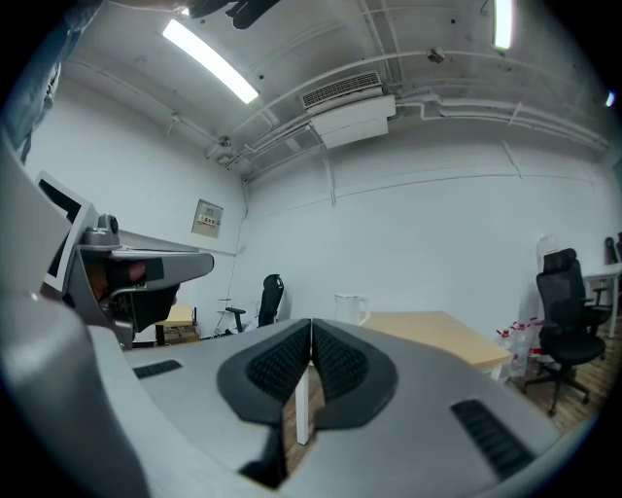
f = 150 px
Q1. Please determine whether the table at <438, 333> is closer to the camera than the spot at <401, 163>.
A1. Yep

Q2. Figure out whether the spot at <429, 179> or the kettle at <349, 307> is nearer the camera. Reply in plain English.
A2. Checking the kettle at <349, 307> against the spot at <429, 179>, the one with less depth is the kettle at <349, 307>.

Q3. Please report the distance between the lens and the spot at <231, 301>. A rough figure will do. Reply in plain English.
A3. From where the picture was taken, the spot at <231, 301> is about 2.2 metres away.

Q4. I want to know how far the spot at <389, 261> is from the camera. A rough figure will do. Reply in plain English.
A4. The camera sees the spot at <389, 261> at a depth of 1.3 metres.

